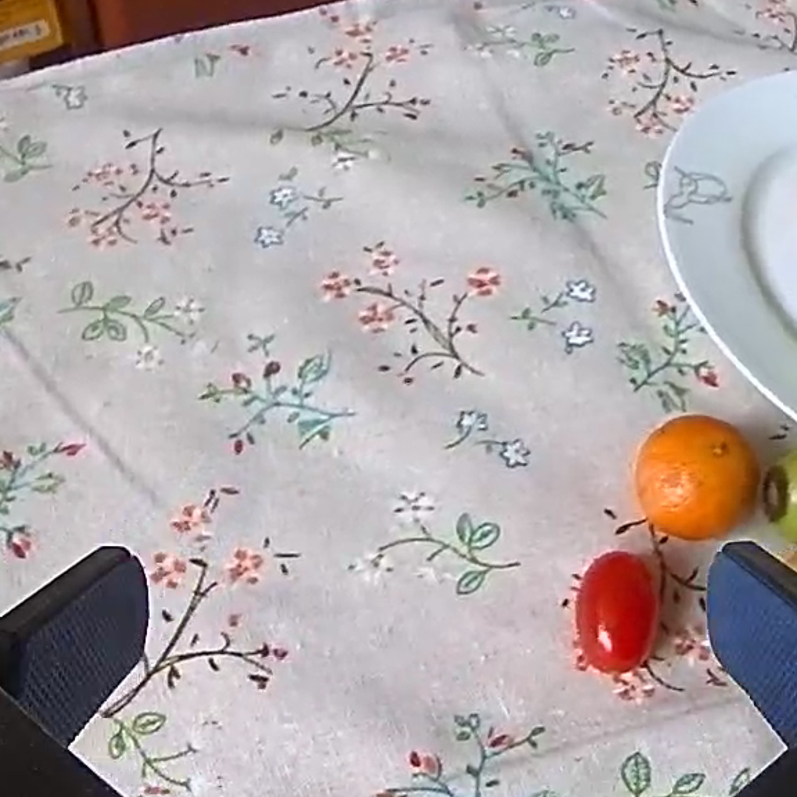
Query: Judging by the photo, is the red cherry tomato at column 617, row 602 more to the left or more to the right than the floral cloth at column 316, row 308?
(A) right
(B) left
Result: (A) right
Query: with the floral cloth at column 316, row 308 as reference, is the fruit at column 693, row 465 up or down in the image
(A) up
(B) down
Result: (B) down
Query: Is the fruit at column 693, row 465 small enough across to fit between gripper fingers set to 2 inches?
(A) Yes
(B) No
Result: (A) Yes
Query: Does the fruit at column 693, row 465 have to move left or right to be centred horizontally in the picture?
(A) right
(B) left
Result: (B) left
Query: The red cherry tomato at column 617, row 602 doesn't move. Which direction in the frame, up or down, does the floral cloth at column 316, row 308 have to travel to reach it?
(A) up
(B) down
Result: (B) down
